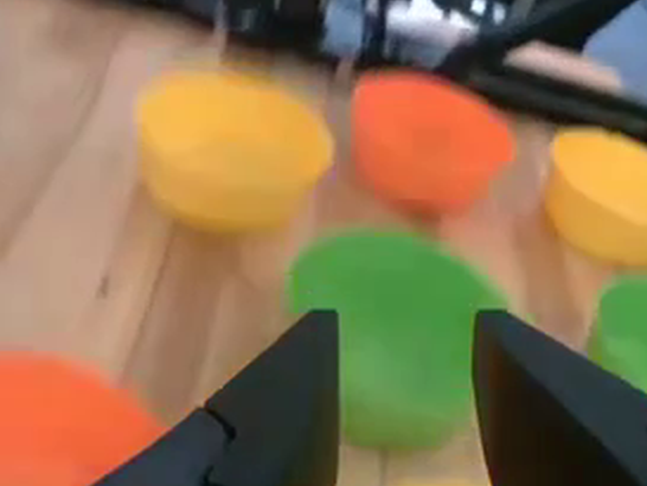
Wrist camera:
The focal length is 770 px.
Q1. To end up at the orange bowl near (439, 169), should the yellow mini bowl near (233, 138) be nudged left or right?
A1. Right.

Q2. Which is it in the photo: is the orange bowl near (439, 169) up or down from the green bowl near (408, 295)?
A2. Up.

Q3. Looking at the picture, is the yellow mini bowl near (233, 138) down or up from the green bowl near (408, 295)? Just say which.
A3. Up.

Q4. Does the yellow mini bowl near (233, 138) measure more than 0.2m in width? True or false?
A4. False.

